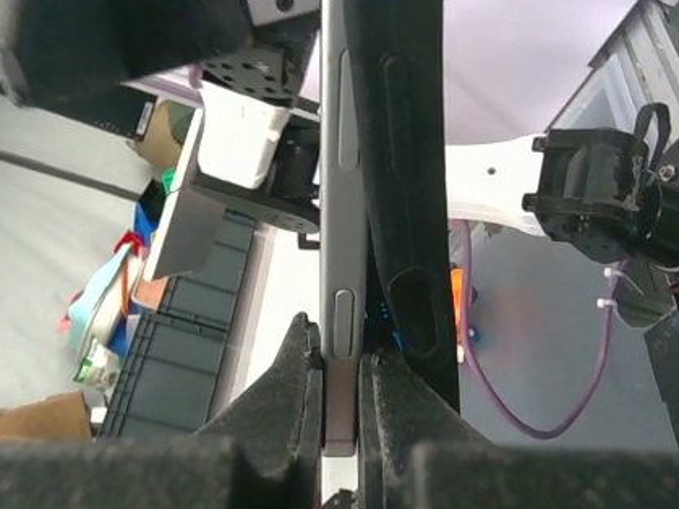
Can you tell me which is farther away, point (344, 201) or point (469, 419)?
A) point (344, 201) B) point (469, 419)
B
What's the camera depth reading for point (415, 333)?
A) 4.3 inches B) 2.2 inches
A
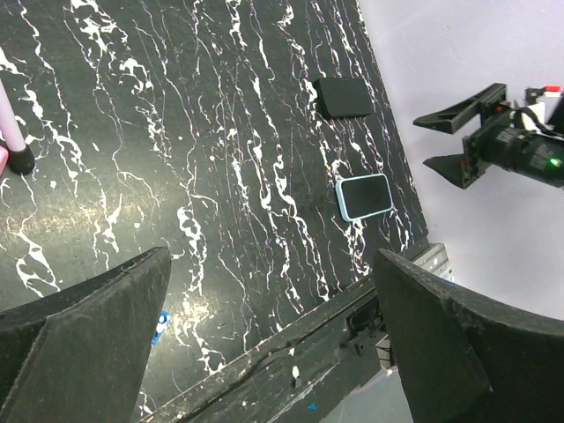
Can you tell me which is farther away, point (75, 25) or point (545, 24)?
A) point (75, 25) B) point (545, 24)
B
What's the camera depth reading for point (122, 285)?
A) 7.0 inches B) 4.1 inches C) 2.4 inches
B
